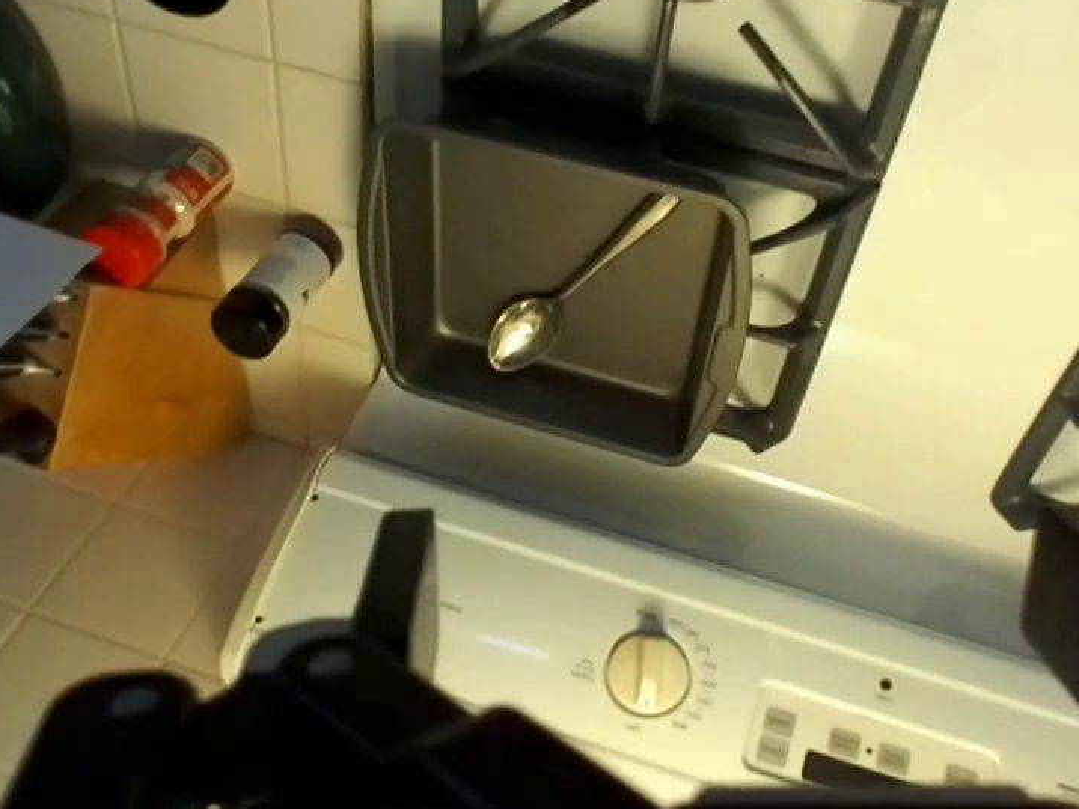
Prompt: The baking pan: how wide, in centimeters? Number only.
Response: 24.9

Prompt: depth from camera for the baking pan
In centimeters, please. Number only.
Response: 69.6

